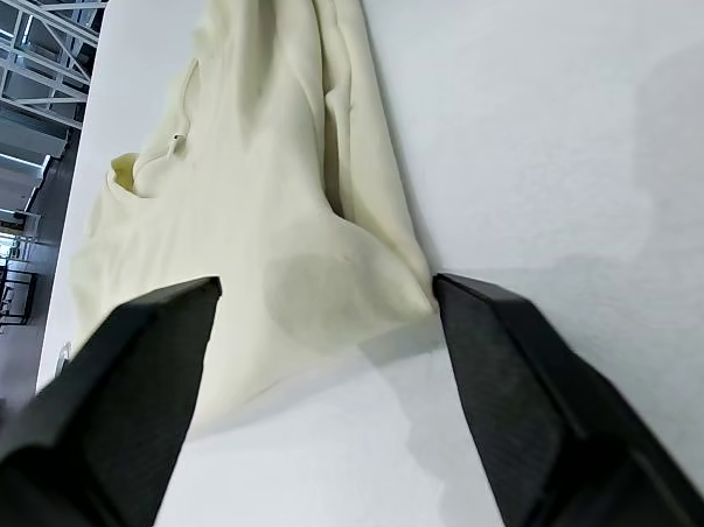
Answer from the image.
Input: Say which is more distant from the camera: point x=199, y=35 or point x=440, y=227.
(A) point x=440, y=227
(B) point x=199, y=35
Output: B
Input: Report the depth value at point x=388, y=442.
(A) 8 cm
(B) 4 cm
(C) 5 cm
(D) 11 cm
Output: D
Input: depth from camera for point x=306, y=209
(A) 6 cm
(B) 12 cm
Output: B
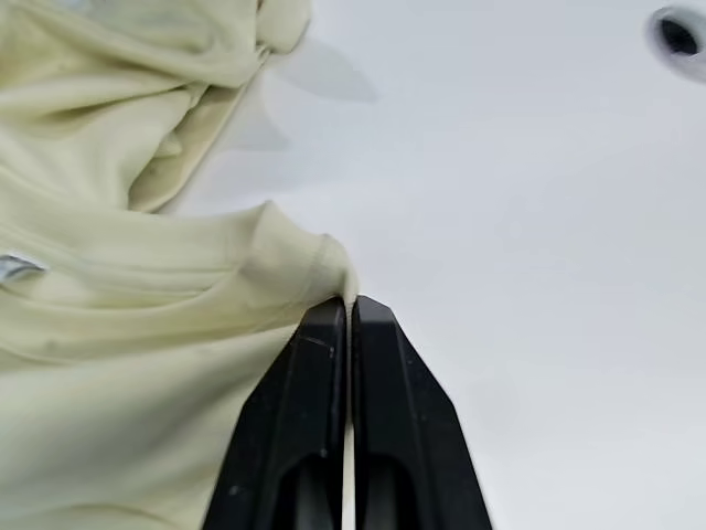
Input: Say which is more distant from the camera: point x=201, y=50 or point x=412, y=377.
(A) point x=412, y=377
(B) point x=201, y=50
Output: B
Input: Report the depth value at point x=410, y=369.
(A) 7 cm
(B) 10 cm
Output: A
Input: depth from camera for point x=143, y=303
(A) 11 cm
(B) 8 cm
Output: A
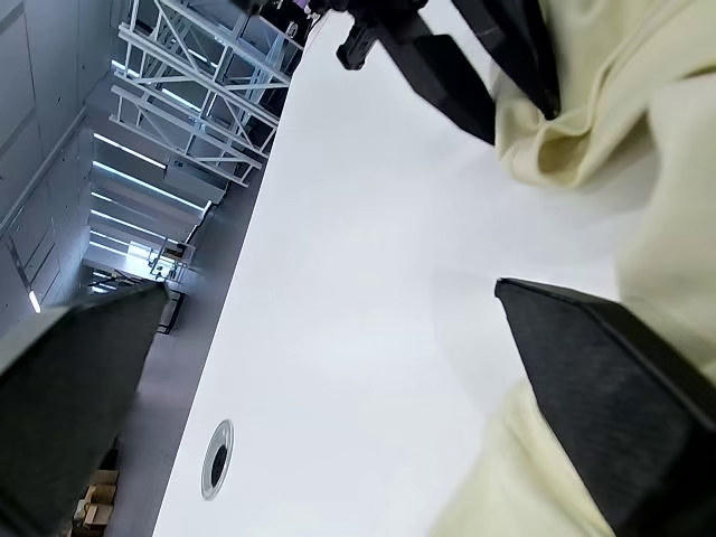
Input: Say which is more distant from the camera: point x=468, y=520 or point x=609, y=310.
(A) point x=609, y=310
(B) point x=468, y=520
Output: B
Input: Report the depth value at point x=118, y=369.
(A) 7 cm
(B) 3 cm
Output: A
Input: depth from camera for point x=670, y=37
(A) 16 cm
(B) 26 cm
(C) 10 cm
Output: C
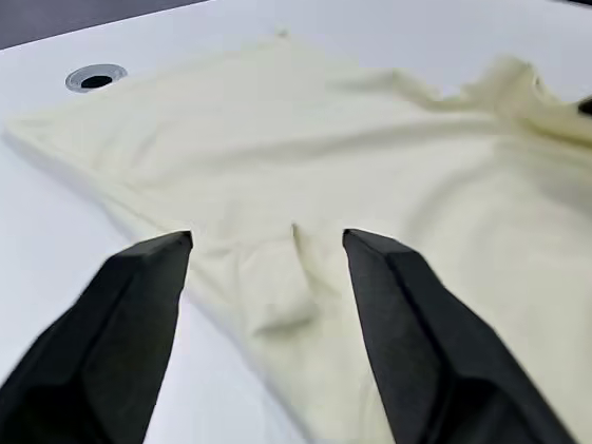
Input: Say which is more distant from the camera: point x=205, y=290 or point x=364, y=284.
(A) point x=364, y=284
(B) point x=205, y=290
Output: B
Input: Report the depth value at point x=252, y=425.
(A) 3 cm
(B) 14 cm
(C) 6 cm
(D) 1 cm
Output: B
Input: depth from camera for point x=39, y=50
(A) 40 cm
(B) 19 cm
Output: A
